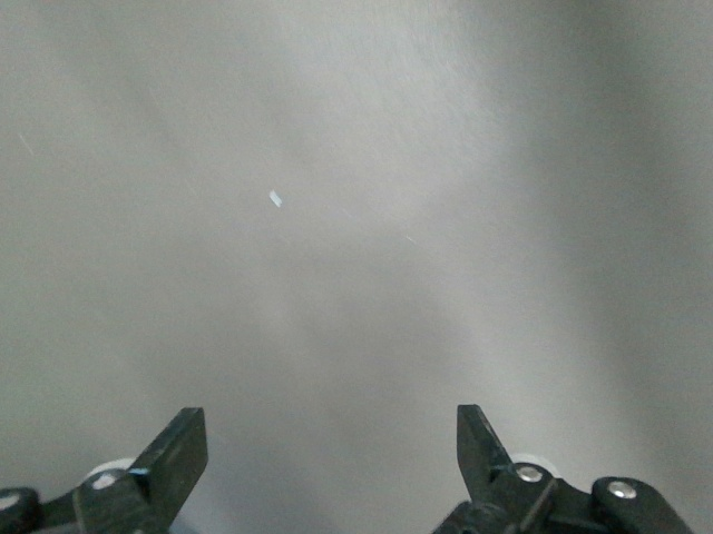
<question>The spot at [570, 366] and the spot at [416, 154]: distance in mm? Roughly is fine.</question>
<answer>212 mm.</answer>
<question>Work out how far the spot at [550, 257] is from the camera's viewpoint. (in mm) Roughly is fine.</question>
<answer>335 mm.</answer>
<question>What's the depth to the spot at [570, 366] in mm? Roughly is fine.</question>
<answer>349 mm.</answer>
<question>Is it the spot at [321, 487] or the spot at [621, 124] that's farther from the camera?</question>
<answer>The spot at [321, 487].</answer>
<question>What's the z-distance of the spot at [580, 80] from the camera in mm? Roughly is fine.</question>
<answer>308 mm.</answer>
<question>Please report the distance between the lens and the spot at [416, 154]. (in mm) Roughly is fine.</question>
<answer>332 mm.</answer>
